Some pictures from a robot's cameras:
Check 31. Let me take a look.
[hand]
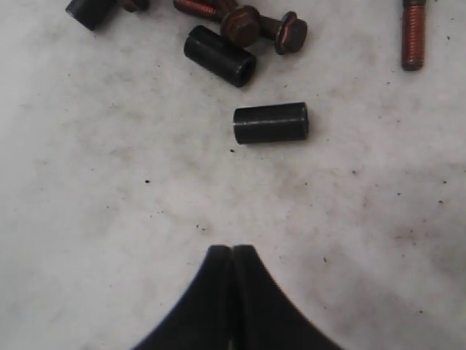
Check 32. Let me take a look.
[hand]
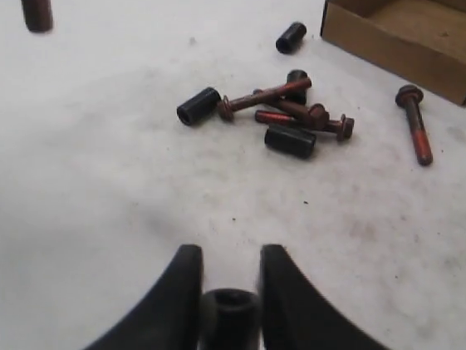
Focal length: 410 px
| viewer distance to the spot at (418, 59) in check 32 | 0.330 m |
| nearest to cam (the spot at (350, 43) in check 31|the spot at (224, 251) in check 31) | the spot at (224, 251) in check 31 |
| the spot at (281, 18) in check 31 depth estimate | 0.205 m |
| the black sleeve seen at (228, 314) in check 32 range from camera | 0.102 m |
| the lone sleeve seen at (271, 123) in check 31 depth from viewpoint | 0.188 m |
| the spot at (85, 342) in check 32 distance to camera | 0.207 m |
